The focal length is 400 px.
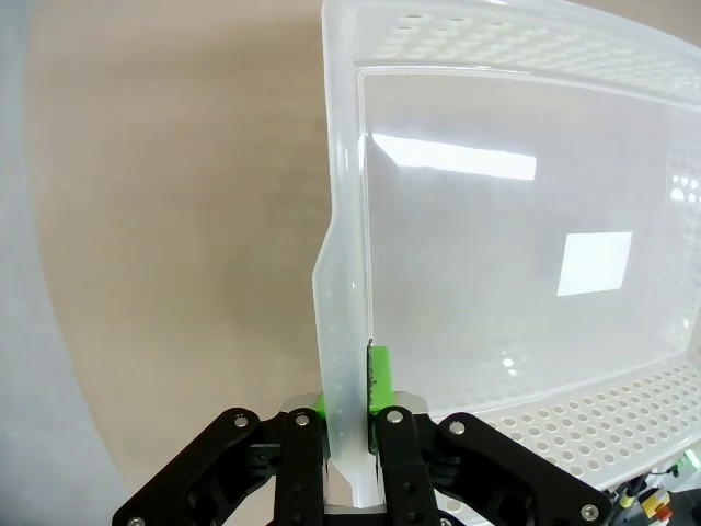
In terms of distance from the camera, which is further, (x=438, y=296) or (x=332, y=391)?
(x=438, y=296)

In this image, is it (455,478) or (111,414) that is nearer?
(455,478)

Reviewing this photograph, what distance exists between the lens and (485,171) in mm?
183

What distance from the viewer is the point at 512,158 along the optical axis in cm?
18.1

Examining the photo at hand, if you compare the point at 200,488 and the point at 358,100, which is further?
the point at 358,100

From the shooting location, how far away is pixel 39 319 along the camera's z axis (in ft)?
0.63

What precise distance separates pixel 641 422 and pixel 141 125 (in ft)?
1.06

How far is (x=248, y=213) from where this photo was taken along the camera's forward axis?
0.597 feet

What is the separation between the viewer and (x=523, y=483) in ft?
0.25

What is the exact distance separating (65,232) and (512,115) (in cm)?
23.7

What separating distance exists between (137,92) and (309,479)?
0.17 metres

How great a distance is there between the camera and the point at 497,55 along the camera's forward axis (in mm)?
147

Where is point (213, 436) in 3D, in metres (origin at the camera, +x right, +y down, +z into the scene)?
(-0.037, 0.045, 0.096)

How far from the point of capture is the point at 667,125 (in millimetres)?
176

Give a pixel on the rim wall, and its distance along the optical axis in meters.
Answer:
(342, 328), 0.112 meters

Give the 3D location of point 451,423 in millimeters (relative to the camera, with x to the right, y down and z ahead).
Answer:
(28, 42, 101)

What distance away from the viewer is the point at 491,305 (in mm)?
209

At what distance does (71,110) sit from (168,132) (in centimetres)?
5.7
